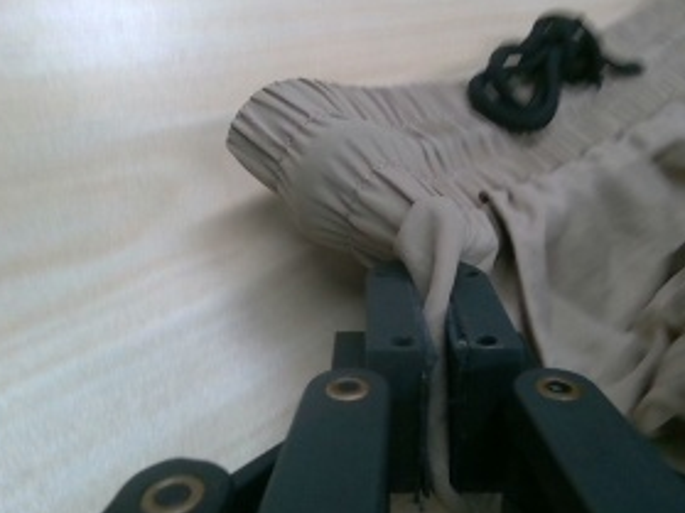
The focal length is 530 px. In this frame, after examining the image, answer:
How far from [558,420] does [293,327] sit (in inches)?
2.96

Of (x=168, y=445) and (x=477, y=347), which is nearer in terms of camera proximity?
(x=477, y=347)

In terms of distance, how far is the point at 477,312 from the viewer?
88mm

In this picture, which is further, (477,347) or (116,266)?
(116,266)

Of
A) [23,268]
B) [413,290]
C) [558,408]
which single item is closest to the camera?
[558,408]

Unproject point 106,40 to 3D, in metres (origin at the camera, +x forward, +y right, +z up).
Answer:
(0.159, -0.068, 0.063)

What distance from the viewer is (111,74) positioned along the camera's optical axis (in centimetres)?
15.3

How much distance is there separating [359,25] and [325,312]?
0.132 m

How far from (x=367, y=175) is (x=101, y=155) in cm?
7.0

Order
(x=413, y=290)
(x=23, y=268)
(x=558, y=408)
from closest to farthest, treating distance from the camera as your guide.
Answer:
(x=558, y=408) → (x=413, y=290) → (x=23, y=268)

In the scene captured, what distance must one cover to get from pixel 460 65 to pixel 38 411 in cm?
19.5

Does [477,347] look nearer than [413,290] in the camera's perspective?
Yes

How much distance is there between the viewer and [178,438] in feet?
0.368

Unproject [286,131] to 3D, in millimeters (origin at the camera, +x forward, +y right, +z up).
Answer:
(124, -13, 29)

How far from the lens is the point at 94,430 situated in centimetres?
10.7

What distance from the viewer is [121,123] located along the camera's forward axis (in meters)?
0.146

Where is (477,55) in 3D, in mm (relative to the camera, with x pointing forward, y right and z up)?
(233, 60, 89)

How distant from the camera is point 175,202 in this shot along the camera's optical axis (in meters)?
0.140

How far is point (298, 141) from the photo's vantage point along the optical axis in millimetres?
121

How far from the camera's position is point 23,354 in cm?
11.0

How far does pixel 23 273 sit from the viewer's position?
0.386 feet

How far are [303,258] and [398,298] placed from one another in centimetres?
4.8
